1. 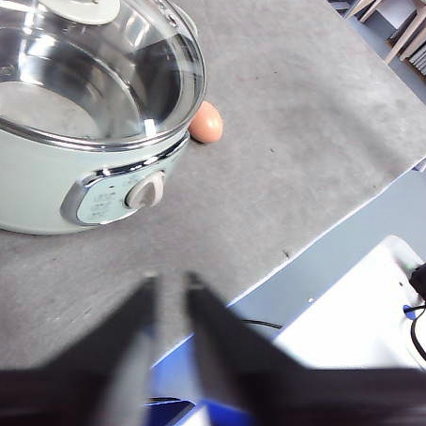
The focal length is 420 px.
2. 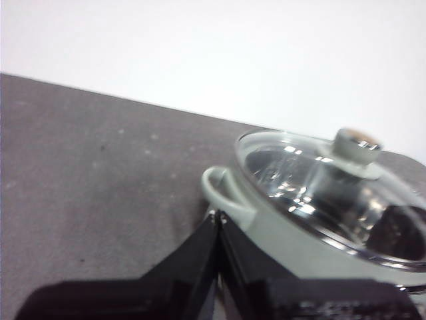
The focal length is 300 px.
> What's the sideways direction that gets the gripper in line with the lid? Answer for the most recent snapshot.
right
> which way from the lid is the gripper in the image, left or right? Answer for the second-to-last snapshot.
right
